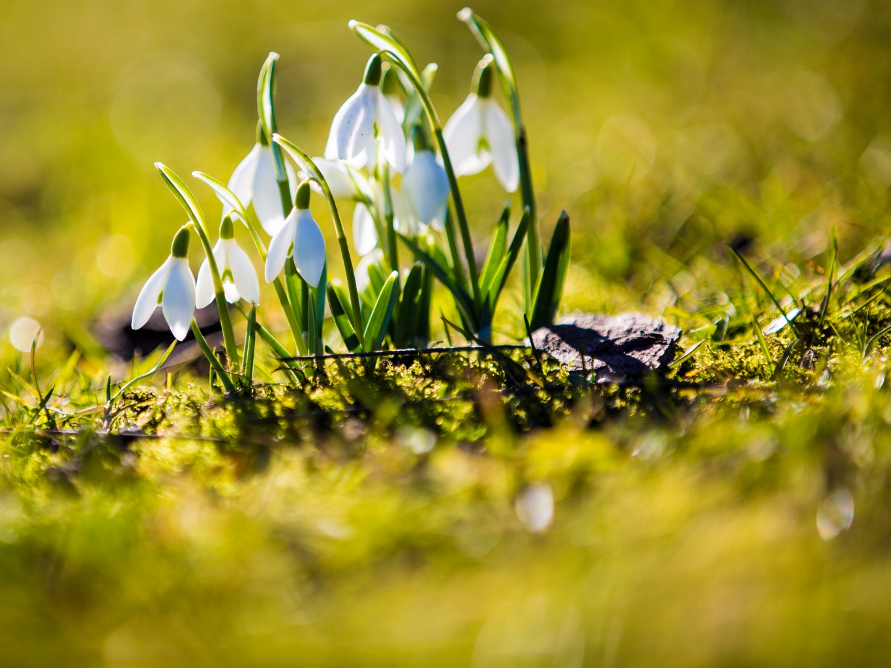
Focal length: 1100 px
(1) Looking at this picture, how long is the narrow green leaf @ x=553, y=275 (inches)? Reply in plain English.
Solution: Lengthwise, the narrow green leaf @ x=553, y=275 comes in at around 1.0 inches.
(2) Could you tell me whether the snowdrop flower @ x=483, y=135 would fit into a gap 1.1 inches wide? Answer yes or no.
Solution: Yes.
(3) Looking at the picture, what's the actual width of the cluster of snowdrops @ x=383, y=220 (inches)? Reply in plain English.
Solution: The width of the cluster of snowdrops @ x=383, y=220 is 3.4 inches.
(4) The snowdrop flower @ x=483, y=135 length (inches)? Reply in plain English.
Solution: The object referred to as the snowdrop flower @ x=483, y=135 is roughly 1.0 inches long.
(5) What's the grasp width for the narrow green leaf @ x=553, y=275 (inches)? Reply in plain English.
Solution: The breadth of the narrow green leaf @ x=553, y=275 is about 0.2 inches.
